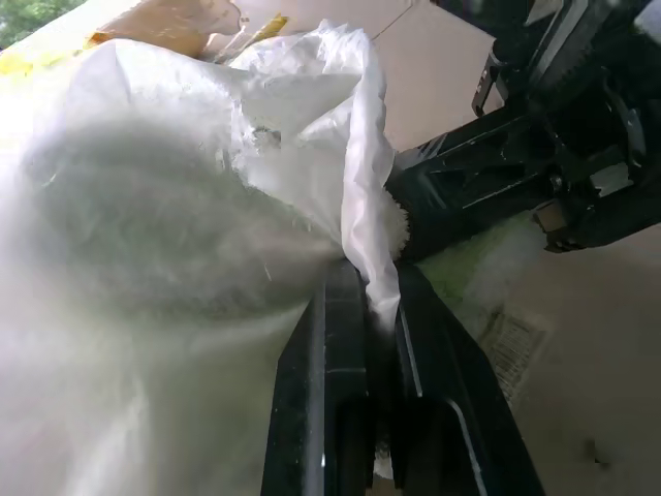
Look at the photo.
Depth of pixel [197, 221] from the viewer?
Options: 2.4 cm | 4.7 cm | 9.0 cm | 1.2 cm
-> 9.0 cm
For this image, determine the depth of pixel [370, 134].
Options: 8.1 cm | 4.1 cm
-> 8.1 cm
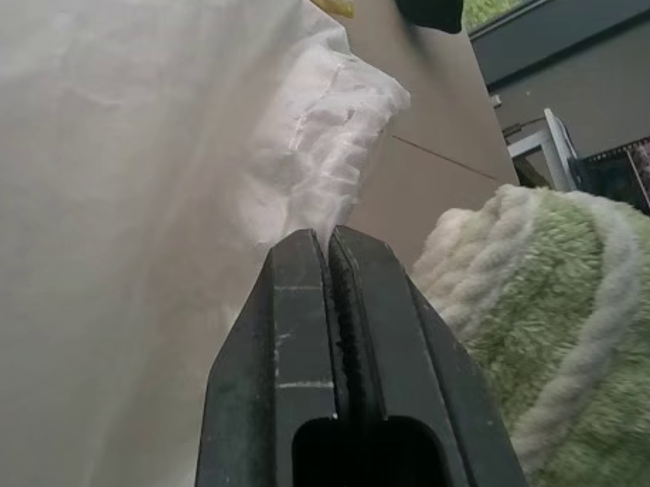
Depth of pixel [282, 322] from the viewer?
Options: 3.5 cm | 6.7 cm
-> 6.7 cm
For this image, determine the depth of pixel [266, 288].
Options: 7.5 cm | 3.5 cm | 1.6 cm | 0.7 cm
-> 7.5 cm
